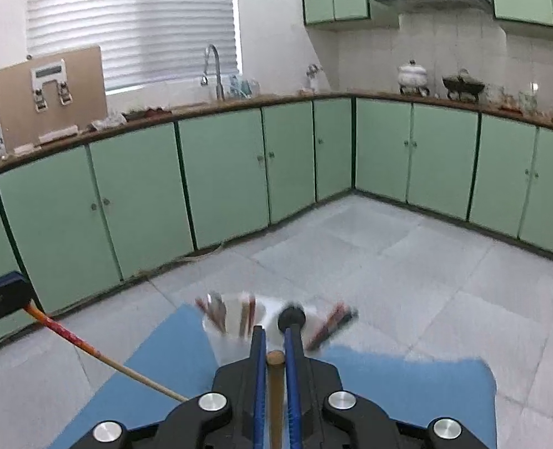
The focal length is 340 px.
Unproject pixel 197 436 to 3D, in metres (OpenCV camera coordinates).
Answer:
(-0.017, 0.046, 0.063)

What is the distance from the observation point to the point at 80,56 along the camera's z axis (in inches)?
50.02

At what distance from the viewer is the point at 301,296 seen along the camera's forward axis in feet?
4.814

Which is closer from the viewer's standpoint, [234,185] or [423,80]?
[234,185]

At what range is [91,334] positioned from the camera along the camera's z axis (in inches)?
49.42

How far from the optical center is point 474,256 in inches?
65.65

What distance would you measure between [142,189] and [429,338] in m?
1.375

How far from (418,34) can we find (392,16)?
9.81 inches

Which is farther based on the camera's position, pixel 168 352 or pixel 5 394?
pixel 5 394

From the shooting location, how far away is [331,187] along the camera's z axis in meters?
2.416

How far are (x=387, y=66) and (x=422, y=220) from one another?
1367mm

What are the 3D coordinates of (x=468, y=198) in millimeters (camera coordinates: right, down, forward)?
(1210, -178, 1906)

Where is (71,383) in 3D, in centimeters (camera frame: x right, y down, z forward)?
(-76.8, 58.2, 100.5)

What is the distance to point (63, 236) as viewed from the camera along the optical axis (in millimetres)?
1275

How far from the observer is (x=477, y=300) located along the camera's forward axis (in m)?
1.327

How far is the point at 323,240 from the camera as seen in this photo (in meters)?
1.940

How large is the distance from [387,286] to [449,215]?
3.002 ft

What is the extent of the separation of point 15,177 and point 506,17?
2587 millimetres

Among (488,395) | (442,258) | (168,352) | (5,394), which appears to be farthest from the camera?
(442,258)

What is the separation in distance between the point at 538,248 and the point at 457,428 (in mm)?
2172

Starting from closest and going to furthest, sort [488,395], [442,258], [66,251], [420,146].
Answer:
1. [488,395]
2. [66,251]
3. [442,258]
4. [420,146]

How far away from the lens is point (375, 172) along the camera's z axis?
241.6 cm
